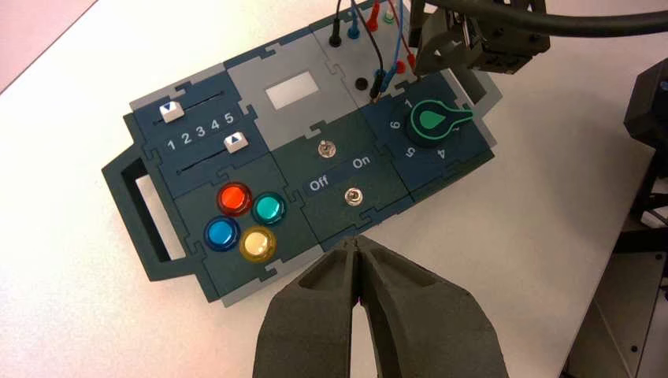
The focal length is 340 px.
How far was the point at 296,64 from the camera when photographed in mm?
352

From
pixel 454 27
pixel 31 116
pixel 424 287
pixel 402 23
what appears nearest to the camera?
pixel 424 287

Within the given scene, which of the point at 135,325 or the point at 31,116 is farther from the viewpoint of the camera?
the point at 31,116

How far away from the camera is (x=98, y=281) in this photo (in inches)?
14.66

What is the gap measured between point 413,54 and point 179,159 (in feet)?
0.847

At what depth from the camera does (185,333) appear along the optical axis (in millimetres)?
368

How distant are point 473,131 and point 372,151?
0.109 meters

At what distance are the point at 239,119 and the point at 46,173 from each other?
0.834 ft

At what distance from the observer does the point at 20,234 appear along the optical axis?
1.237ft

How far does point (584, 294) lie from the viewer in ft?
1.349

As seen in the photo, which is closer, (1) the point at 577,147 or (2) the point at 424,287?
(2) the point at 424,287

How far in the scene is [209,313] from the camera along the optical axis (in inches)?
14.73

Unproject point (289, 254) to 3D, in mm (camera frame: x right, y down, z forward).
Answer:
(-40, 57, 311)

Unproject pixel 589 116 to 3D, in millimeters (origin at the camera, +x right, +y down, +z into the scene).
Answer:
(351, -103, 462)

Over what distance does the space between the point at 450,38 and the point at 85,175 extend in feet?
1.360

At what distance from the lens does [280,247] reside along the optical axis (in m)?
0.312

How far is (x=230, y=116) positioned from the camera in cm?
33.5

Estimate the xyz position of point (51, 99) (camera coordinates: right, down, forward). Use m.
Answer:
(-0.344, -0.113, 0.413)

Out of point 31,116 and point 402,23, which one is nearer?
point 402,23

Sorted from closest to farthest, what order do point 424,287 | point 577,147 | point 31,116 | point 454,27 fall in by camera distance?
point 424,287
point 454,27
point 31,116
point 577,147

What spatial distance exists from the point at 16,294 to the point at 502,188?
570 mm

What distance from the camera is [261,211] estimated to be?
12.14 inches

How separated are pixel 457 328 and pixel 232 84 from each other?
1.082 feet
